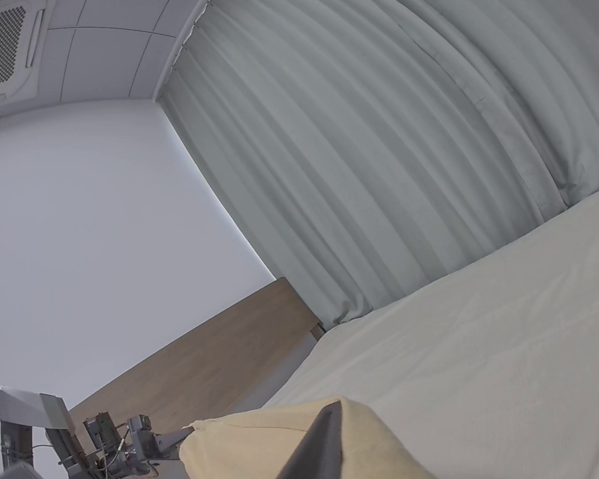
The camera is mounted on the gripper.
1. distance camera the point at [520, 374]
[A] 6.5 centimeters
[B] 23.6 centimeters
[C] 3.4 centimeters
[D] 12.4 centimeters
[B] 23.6 centimeters
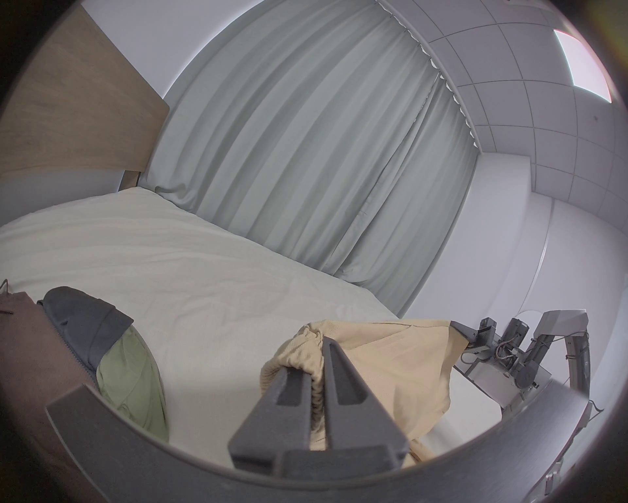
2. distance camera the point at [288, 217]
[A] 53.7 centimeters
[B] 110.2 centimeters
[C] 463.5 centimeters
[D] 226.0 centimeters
[B] 110.2 centimeters
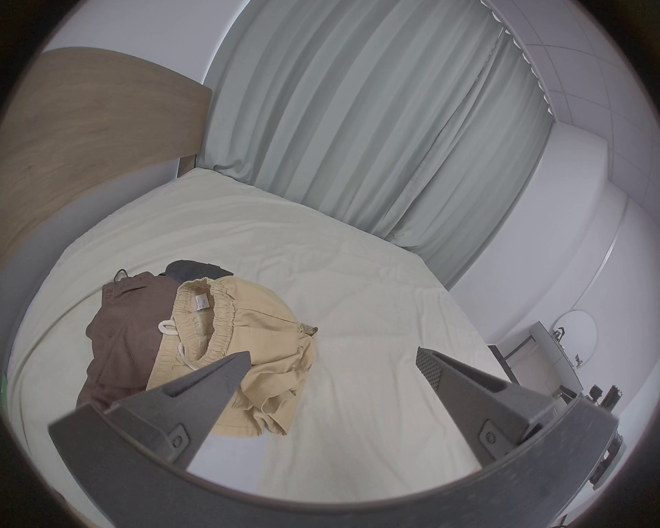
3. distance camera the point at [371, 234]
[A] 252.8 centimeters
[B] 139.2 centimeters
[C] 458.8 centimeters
[B] 139.2 centimeters
